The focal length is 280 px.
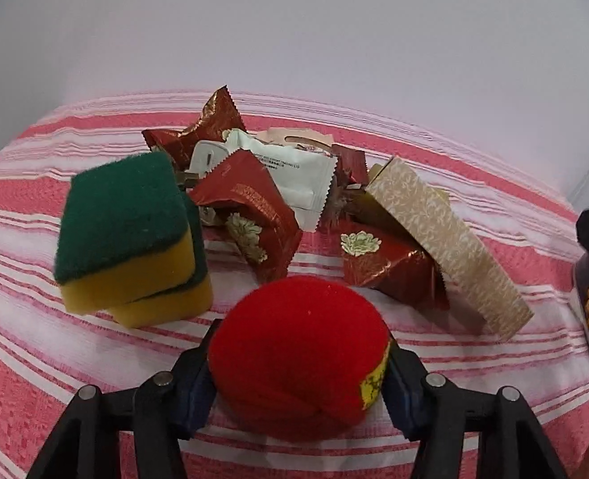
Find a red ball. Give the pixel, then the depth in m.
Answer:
(299, 356), 0.078 m

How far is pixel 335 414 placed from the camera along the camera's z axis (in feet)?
0.245

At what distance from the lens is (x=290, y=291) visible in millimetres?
92

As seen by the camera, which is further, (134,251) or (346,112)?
(346,112)

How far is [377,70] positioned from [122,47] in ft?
1.376

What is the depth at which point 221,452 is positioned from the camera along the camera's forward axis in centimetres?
8.9

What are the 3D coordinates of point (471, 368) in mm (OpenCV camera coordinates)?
(107, 77, 127)

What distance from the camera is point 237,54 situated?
0.339 metres

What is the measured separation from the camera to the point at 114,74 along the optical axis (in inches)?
13.56

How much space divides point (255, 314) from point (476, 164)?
0.451m

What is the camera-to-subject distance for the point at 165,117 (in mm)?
330

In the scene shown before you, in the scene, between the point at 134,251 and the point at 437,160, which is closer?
the point at 134,251

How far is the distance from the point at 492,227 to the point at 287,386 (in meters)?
0.293

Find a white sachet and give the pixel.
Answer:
(289,172)

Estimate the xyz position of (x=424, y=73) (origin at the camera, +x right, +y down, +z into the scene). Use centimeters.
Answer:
(20.0, -26.0, 33.6)

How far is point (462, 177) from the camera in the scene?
0.322 meters

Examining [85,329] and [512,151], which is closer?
[85,329]

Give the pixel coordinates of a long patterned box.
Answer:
(445, 240)

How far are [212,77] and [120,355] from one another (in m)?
0.407

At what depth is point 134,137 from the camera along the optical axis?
0.288m
